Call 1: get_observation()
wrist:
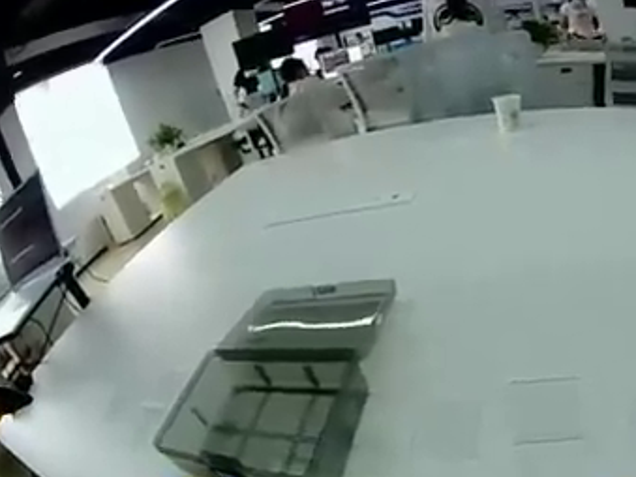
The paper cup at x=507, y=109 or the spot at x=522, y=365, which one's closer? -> the spot at x=522, y=365
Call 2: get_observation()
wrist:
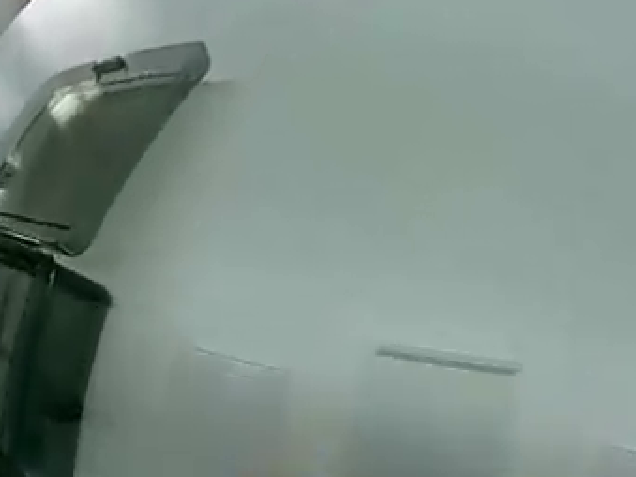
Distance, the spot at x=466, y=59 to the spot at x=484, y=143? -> 2.2 inches
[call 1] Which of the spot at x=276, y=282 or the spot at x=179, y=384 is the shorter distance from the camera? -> the spot at x=179, y=384
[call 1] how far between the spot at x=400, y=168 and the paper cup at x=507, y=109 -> 12.3 inches
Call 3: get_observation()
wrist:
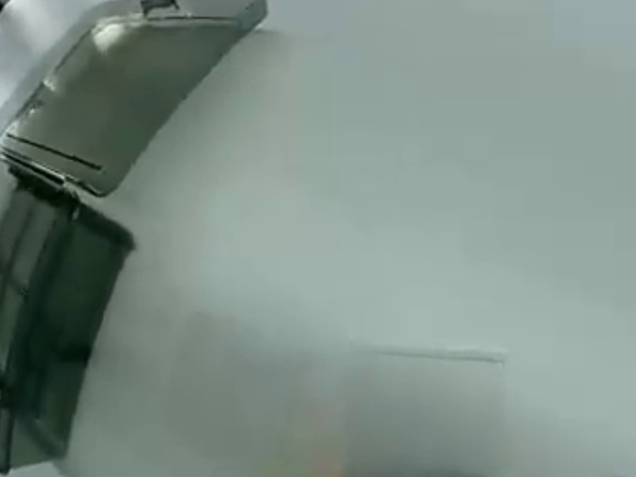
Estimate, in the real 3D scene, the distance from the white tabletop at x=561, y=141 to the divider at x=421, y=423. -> 4.8 inches
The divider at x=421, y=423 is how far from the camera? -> 4.5 inches
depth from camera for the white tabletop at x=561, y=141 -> 5.3 inches
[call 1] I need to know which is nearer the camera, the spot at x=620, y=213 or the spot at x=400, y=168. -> the spot at x=620, y=213
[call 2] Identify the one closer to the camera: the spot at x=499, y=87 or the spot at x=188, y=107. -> the spot at x=499, y=87
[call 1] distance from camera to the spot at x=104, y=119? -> 182.4 inches
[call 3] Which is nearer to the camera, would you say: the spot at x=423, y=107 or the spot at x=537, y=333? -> the spot at x=537, y=333
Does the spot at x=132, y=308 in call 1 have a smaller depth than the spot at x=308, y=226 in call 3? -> no
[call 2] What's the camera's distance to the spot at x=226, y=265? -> 6.1 inches
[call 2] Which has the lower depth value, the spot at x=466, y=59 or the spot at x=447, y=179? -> the spot at x=447, y=179
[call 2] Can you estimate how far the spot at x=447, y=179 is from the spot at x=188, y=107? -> 5.6 inches
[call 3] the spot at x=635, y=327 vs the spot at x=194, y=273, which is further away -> the spot at x=194, y=273
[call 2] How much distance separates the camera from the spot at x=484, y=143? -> 6.0 inches
